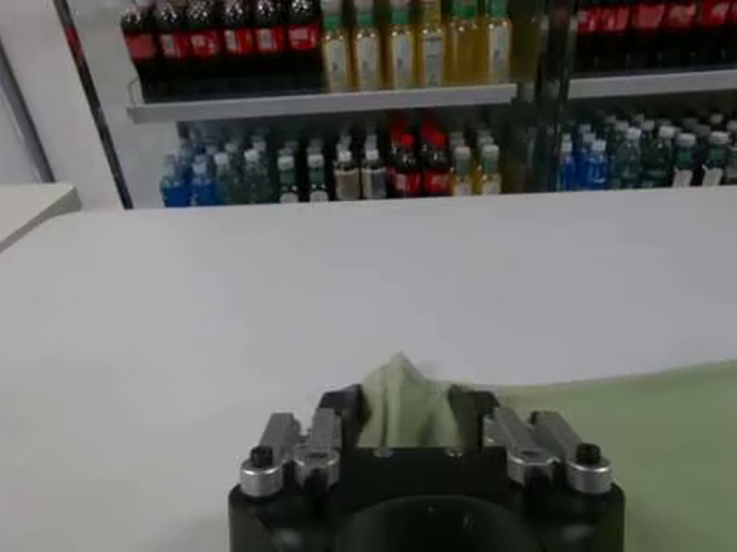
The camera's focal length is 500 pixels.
What's the depth of the point at (692, 147) in this frame in mm?
around 1191 mm
Which is further off, the point at (718, 381) or the point at (649, 51)?
the point at (649, 51)
Need to know the nearer one: the point at (2, 170) or the point at (363, 222).
the point at (363, 222)
So is the point at (224, 155) further from the camera than 1700 mm, would you say? Yes or no?
no
What is the Euclidean distance between the point at (224, 155) and the point at (2, 170) in mm?
around 1318 mm
From the camera, how far is the point at (718, 48) in mm?
around 1119 mm
